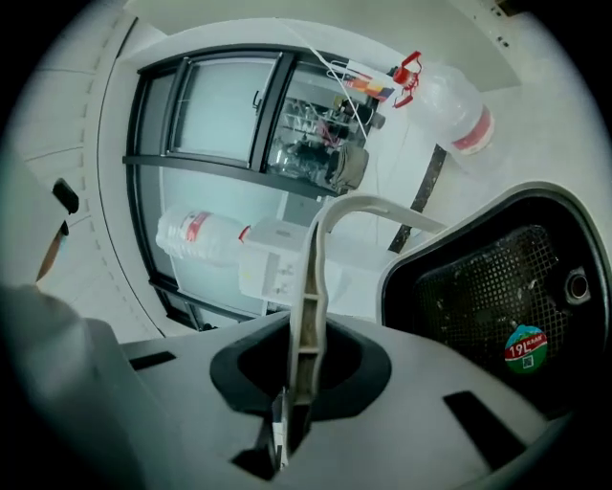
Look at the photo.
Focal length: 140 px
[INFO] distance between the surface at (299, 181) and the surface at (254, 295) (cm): 74
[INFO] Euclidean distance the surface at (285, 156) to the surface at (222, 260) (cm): 78
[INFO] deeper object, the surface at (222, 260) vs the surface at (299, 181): surface at (299, 181)
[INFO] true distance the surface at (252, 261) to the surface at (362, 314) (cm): 57
